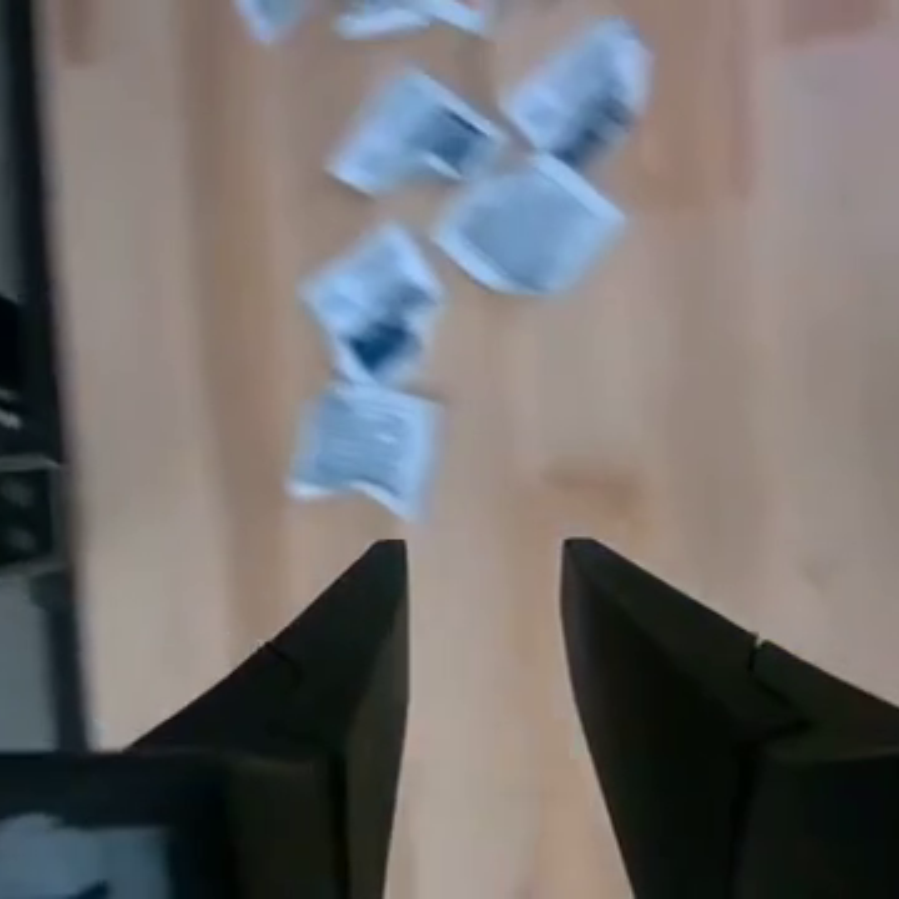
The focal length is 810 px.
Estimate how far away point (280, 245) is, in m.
0.312
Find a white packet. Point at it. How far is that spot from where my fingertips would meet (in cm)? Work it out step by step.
Where the fingertips would meet: at (503, 584), depth: about 10.9 cm
White packet: at (575, 103), depth: about 27.9 cm
Forward = object depth - fingertip depth = 27.9 - 10.9 = 17.0 cm
Right of the fingertips: about 4.2 cm
Down from the fingertips: about -13.7 cm
Distance = sqrt(forward^2 + right^2 + down^2) = sqrt(17.0^2 + 4.2^2 + (-13.7)^2) = 22.2 cm
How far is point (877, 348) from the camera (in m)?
0.261
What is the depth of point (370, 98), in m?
0.300
